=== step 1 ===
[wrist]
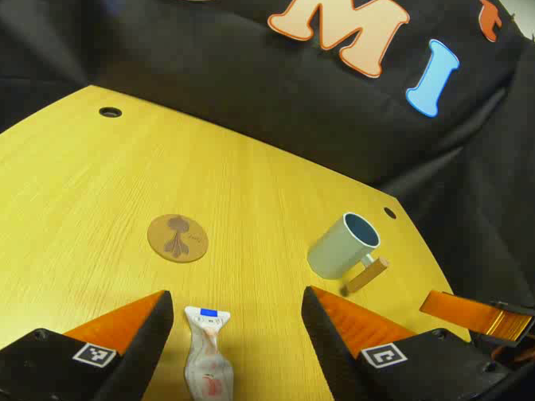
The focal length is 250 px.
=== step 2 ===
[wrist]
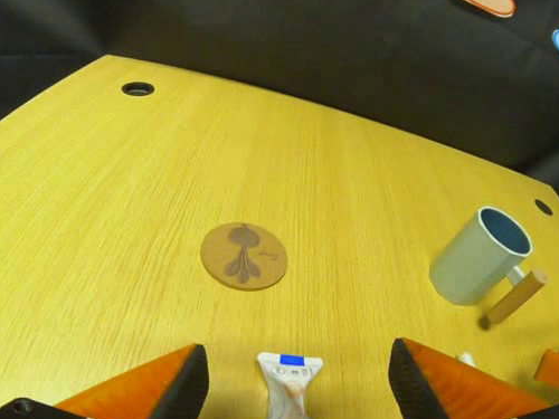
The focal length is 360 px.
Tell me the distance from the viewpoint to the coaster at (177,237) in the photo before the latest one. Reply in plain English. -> Roughly 31.4 cm from the viewpoint.
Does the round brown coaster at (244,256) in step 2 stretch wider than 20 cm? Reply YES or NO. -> NO
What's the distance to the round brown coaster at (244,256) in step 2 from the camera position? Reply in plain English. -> I'd estimate 31.9 cm.
